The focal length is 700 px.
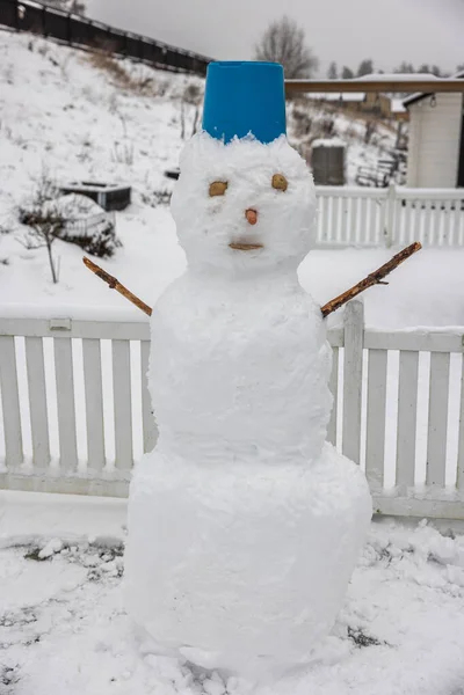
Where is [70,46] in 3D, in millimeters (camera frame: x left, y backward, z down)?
(5653, -24547, -10516)

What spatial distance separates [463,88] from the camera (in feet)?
39.8

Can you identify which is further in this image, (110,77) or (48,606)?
(110,77)

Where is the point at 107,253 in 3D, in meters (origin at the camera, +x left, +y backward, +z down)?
(1.87, -10.56, -1.42)

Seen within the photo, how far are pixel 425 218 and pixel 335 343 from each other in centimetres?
844

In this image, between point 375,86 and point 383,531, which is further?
point 375,86

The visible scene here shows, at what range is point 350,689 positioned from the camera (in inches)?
96.3

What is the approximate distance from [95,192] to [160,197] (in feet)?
9.16

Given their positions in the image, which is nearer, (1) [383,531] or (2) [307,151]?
(1) [383,531]

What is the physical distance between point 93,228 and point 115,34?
21076 millimetres

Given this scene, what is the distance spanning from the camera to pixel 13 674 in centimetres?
252

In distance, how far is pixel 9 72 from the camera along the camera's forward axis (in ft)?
63.4

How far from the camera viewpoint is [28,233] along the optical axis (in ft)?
33.4

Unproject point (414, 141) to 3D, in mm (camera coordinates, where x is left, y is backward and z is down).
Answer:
(-4274, -16438, -4817)

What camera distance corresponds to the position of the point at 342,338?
11.3 ft

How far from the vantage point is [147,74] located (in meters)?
26.4

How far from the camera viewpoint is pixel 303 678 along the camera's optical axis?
97.7 inches

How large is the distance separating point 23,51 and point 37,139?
23.1 feet

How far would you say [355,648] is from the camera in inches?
105

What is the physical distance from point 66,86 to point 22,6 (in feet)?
16.2

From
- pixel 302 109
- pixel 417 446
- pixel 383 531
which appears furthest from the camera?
pixel 302 109

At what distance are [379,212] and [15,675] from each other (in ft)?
32.9

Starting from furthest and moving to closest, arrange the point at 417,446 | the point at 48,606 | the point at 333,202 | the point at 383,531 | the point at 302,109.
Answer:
the point at 302,109
the point at 333,202
the point at 417,446
the point at 383,531
the point at 48,606
